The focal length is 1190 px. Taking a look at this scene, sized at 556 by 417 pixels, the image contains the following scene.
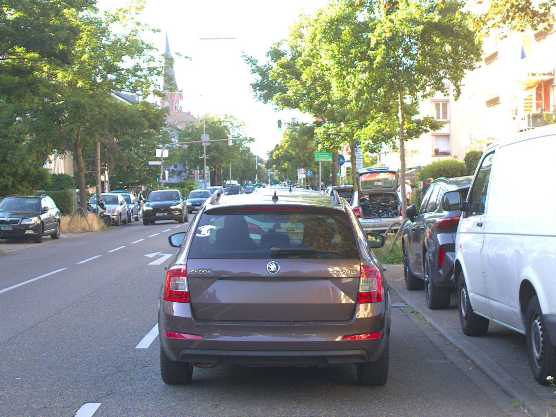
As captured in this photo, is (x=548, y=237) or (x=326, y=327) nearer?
(x=326, y=327)

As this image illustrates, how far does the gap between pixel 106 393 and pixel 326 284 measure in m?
1.99

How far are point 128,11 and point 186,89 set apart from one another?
15.1 ft

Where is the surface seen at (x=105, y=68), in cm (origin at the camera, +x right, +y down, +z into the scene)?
(-650, -527, 4501)

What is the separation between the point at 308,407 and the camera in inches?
329

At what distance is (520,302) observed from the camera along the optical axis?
9.51 meters

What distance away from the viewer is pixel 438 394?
351 inches

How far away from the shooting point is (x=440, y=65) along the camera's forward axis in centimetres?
2554

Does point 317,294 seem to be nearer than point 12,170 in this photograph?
Yes

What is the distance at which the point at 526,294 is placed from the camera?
921 cm

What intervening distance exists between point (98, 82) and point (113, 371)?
34.9m

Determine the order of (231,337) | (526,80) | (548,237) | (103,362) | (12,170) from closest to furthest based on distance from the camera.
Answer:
(231,337) < (548,237) < (103,362) < (12,170) < (526,80)

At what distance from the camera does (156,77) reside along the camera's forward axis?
47.9 m

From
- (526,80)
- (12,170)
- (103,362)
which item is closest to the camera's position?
(103,362)

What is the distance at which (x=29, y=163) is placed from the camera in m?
51.4

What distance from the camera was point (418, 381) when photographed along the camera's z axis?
948 cm

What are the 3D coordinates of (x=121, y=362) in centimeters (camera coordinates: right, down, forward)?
(-139, 135, 1054)

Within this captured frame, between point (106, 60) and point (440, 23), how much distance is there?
77.9 ft

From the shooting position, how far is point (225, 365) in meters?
8.13

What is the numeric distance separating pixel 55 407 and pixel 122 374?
150 cm

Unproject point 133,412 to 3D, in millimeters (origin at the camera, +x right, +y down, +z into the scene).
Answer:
(-991, 1395, 8212)

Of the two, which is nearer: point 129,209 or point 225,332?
point 225,332

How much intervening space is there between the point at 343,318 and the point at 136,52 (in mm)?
37223
